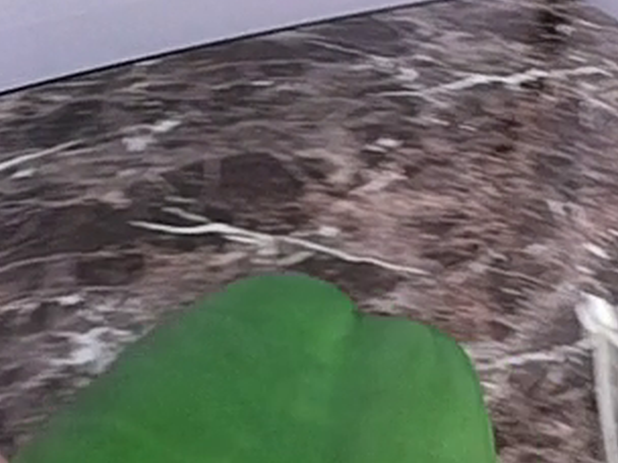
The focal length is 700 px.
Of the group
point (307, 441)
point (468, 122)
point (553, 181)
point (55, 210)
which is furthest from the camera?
point (468, 122)

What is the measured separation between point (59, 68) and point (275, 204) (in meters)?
0.231

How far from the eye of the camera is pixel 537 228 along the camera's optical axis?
450 mm

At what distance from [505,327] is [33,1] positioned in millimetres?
399

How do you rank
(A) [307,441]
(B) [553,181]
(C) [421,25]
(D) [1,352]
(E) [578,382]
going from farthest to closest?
1. (C) [421,25]
2. (B) [553,181]
3. (E) [578,382]
4. (D) [1,352]
5. (A) [307,441]

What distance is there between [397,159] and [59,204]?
0.229 meters

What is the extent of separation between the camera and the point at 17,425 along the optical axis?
0.950ft

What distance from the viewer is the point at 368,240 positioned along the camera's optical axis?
41.8 cm

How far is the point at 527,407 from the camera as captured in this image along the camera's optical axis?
344mm

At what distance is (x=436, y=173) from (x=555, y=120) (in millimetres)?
154

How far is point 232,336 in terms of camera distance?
9.2 centimetres

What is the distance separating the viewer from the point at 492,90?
57.6 cm

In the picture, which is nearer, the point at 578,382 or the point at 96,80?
the point at 578,382

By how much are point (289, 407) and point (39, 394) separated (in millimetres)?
261

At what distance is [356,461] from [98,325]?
0.288 m

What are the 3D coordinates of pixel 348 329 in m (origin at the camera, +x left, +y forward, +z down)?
(-0.006, 0.098, 0.014)

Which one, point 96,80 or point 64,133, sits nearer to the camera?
point 64,133

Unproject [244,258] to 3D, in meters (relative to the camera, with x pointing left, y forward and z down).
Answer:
(0.036, 0.390, 0.015)

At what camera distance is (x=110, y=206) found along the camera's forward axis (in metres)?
0.404

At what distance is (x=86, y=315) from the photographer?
1.124ft

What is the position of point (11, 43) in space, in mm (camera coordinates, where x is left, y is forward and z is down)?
(225, 483, -143)

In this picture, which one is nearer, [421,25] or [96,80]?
[96,80]

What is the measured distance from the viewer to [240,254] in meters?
0.393
